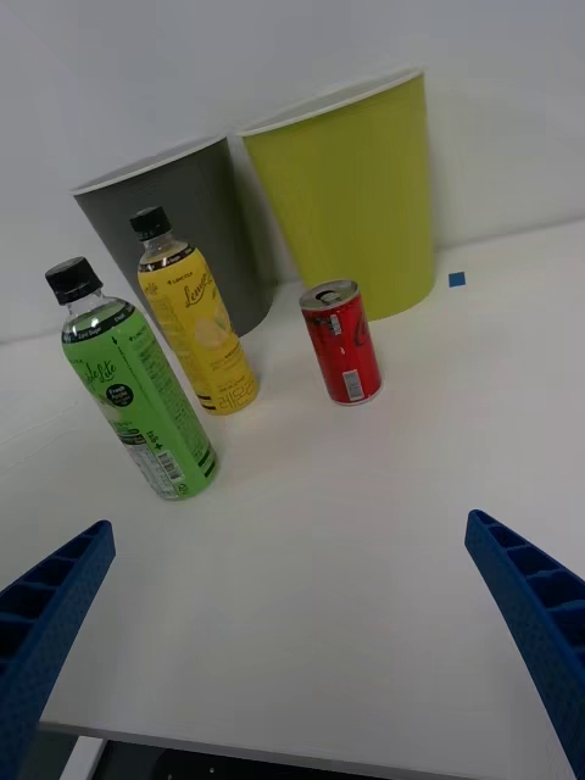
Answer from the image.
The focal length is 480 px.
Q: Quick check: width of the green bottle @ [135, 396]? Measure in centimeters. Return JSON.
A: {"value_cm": 5.9}
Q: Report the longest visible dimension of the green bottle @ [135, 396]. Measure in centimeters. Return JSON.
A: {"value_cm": 20.8}
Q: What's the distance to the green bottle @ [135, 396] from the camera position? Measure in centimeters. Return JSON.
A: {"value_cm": 35.0}
